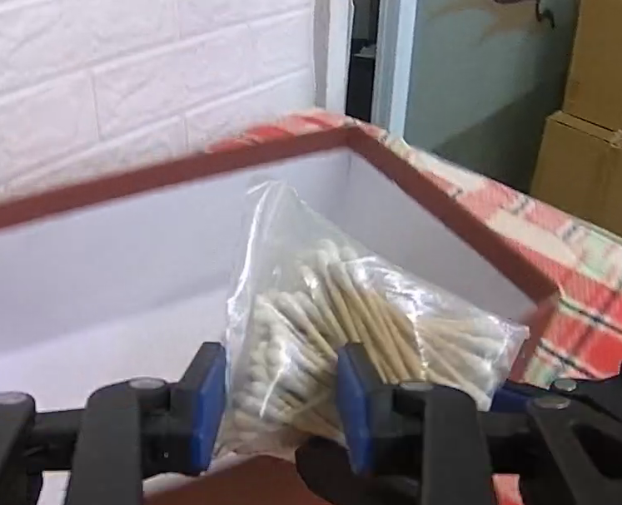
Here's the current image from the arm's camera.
Along the viewing direction, how far away is the point at (x=252, y=126)? (in mm) Use a full sentence.
=> From where the picture was taken, the point at (x=252, y=126) is about 686 millimeters away.
is the point at (x=456, y=121) further away than 1900 millimeters from cam
=> Nope.
Estimate how far from the lens the point at (x=537, y=27) is. (in mm) Tell me briefly.
=> The point at (x=537, y=27) sits 1166 millimeters from the camera.
Tell me the distance from the camera to the point at (x=506, y=81). (in mm) Tell me briefly.
=> The depth at the point at (x=506, y=81) is 1136 millimeters.
Is the gap between the camera and the point at (x=92, y=103) smaller than 400 millimeters?
=> Nope.
